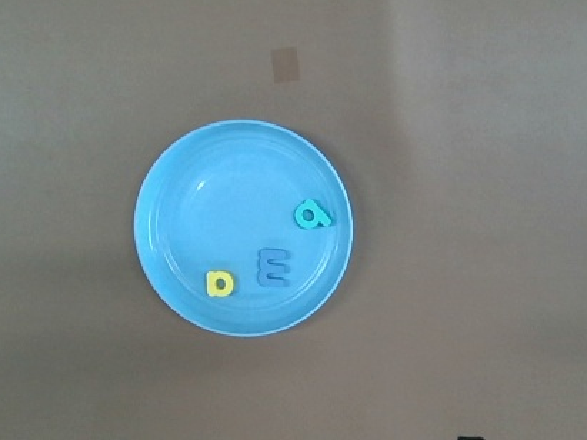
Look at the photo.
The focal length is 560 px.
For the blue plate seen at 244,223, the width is 20 centimetres.
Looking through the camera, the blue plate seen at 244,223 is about 52 centimetres away.
